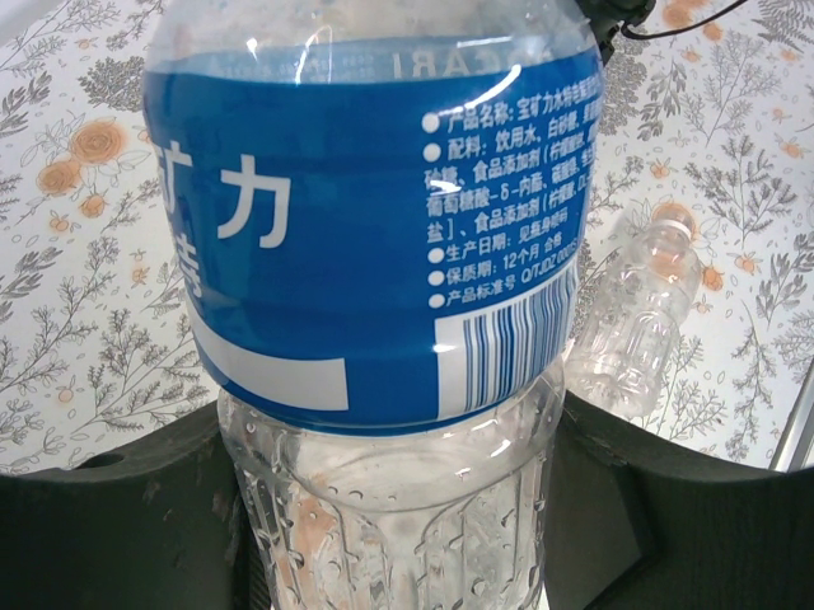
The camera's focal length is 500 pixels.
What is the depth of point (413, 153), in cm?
5.2
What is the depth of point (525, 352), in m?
0.070
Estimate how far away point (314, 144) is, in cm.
5.1
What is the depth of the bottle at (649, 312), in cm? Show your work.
Real size: about 7.1 cm
Edge pixels: (598, 294), (680, 324)
Size in the image = sqrt((680 - 598)^2 + (324 - 294)^2) = 87 px
Distance from the camera = focal length * real size / size in the image = 500 * 7.1 / 87 = 40.8 cm
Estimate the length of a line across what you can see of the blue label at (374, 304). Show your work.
Real size: about 4.1 cm
Edge pixels: (373, 84), (376, 427)
Size in the image = sqrt((376 - 373)^2 + (427 - 84)^2) = 343 px
